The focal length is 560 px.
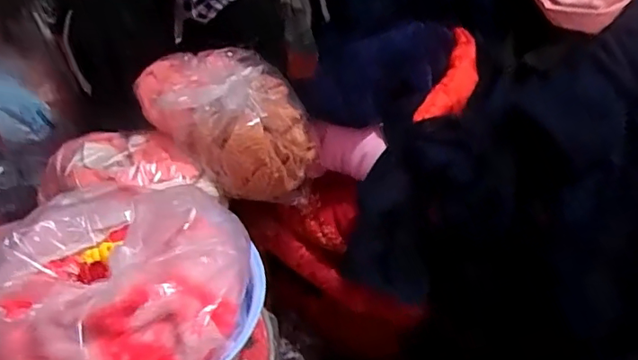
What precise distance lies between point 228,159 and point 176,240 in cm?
18.2

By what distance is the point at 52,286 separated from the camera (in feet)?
1.650

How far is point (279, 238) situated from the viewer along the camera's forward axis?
895 mm

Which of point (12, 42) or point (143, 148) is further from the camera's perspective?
point (12, 42)

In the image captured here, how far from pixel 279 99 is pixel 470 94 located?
25.1 cm

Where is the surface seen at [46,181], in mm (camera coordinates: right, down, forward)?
(-539, 3, 1110)

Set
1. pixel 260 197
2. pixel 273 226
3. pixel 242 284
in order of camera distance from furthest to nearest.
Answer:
pixel 273 226
pixel 260 197
pixel 242 284

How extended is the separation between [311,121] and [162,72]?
0.214 meters

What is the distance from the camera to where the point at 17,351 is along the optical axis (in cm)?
48.7

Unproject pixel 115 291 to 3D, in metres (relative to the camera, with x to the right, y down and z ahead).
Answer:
(-0.177, 0.097, 0.489)

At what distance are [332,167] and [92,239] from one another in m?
0.358

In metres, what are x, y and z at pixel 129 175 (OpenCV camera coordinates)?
(-0.242, -0.006, 0.717)

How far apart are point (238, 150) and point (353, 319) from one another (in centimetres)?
44.7

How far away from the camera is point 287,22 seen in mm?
830

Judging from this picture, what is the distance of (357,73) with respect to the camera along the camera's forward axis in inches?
35.56

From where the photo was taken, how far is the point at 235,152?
72.5 cm

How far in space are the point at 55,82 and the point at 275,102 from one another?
0.522m

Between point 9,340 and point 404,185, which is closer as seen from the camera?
point 9,340

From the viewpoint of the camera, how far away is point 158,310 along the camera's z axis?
0.485 m

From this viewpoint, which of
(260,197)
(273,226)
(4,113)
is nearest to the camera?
(260,197)

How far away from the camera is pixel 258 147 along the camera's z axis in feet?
2.374

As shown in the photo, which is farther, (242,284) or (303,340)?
(303,340)

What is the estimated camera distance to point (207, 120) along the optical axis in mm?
696
